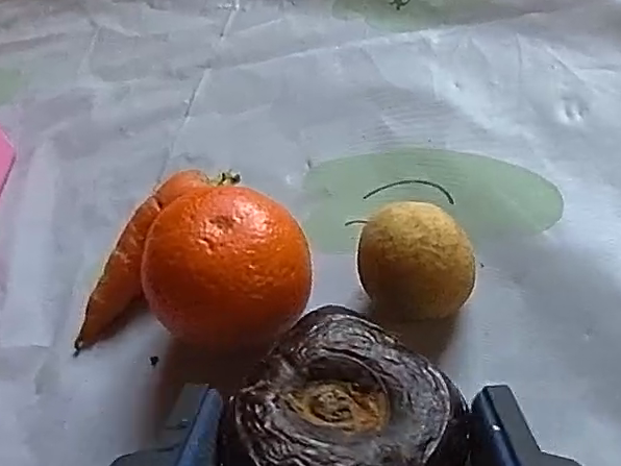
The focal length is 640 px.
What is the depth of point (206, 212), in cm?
13.6
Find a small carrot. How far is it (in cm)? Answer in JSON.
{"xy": [120, 277], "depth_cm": 16.3}
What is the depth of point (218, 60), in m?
0.223
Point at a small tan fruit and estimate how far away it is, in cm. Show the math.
Location: (415, 259)
Opposite edges: (357, 260), (475, 260)
Apparent size = 475 - 357 = 118 px
Physical size ≈ 2.5 cm
Depth = focal length * physical size / apparent size = 640 * 2.5 / 118 = 13.6 cm
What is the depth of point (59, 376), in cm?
16.0
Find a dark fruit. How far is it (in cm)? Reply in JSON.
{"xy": [346, 438], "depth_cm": 10.6}
